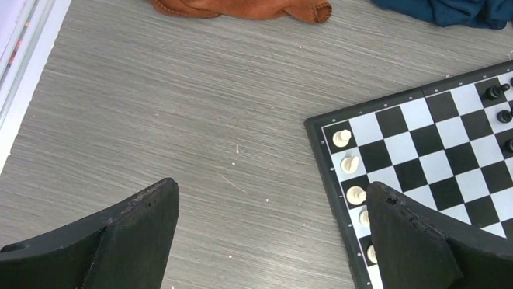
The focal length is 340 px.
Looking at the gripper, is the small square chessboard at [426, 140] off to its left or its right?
right

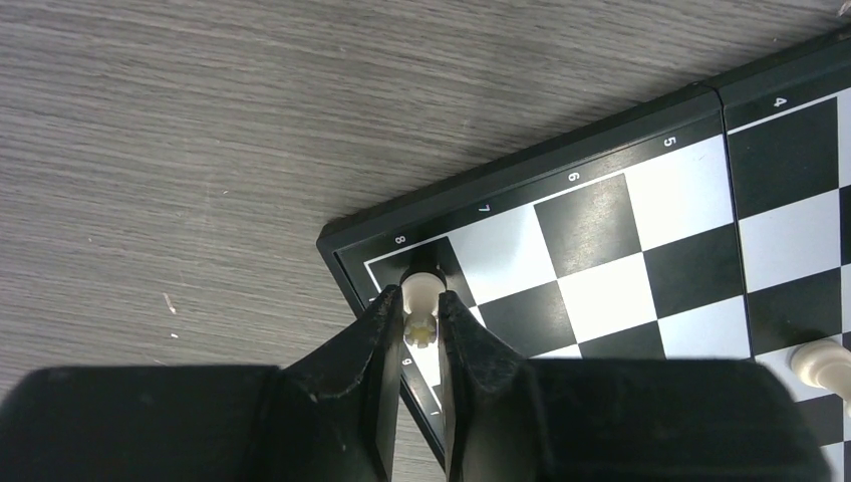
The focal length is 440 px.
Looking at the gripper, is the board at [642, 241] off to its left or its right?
right

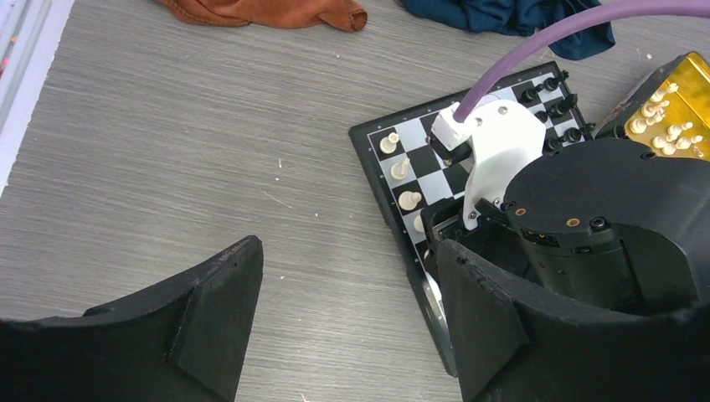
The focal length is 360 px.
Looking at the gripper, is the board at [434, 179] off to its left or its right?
right

